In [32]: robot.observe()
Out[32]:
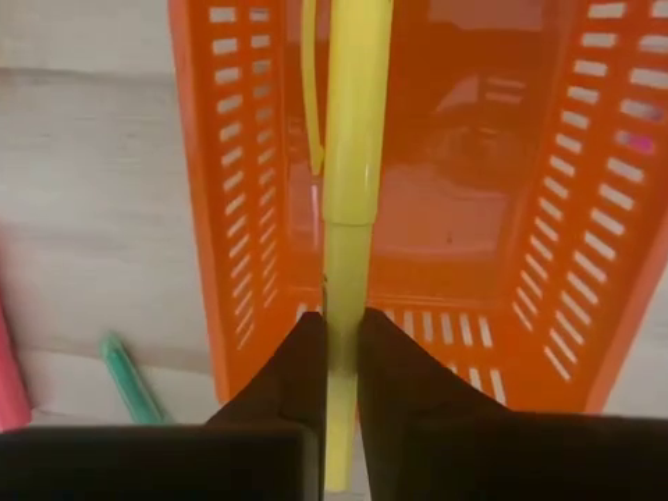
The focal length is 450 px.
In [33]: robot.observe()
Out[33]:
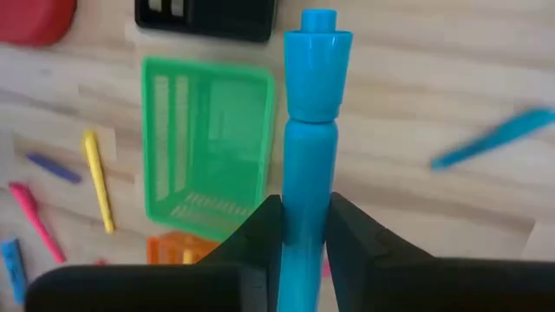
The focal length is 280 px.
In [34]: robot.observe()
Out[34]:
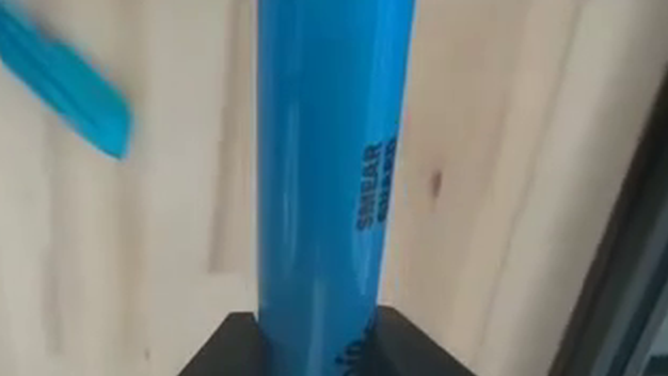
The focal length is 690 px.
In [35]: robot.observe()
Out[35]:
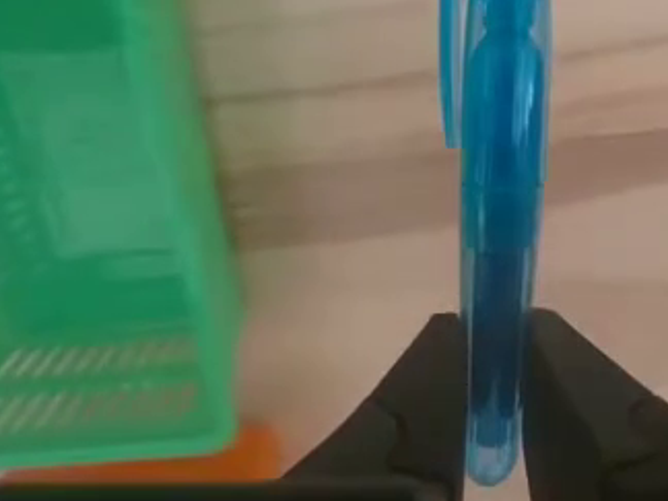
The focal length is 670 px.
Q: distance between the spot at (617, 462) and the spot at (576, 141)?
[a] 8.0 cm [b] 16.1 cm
[b]
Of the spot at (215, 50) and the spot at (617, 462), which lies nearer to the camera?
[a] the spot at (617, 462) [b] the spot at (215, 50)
[a]
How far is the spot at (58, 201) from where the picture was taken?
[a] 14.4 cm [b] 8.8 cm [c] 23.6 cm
[c]
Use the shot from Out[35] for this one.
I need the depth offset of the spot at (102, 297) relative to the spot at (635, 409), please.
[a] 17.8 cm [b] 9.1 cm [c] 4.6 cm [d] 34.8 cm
[a]
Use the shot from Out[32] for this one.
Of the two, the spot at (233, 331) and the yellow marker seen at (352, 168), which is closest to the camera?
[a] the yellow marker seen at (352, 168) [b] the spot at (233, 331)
[a]
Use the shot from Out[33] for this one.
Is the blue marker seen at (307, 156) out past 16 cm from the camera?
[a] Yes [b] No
[b]
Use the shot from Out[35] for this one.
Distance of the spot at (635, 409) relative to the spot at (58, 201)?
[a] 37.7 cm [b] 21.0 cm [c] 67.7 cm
[b]
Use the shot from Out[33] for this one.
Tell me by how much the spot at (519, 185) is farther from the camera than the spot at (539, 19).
3.0 cm
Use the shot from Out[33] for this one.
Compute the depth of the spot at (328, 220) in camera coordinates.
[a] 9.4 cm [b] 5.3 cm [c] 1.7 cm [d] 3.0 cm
[a]
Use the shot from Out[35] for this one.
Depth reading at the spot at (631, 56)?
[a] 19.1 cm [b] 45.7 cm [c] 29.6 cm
[a]
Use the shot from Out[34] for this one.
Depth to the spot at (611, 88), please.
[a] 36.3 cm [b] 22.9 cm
[b]
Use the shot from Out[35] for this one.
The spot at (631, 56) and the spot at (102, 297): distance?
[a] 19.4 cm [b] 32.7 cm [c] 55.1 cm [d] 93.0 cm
[a]
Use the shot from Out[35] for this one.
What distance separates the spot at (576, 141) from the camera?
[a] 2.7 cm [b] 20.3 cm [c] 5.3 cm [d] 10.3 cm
[b]
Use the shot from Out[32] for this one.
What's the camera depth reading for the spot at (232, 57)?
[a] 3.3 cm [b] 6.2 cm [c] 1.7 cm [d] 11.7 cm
[d]
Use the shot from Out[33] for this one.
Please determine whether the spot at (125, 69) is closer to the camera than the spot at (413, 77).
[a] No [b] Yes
[a]
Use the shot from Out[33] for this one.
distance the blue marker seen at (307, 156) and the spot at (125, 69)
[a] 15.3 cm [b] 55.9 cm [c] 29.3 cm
[c]
